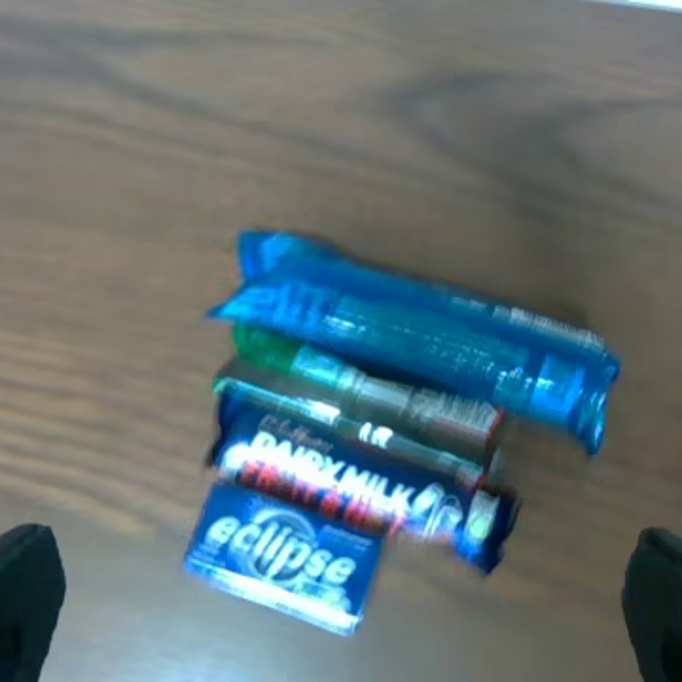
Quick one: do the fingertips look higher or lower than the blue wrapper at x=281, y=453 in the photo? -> Lower.
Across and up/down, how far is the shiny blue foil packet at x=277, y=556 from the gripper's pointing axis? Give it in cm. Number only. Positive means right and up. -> [-2.5, -12.2]
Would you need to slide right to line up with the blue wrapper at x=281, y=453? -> No.
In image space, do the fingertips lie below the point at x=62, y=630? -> No.
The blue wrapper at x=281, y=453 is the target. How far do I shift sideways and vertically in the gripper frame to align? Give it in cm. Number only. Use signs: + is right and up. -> [-2.4, -9.3]
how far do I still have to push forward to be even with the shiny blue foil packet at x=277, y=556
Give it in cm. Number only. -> 12.0
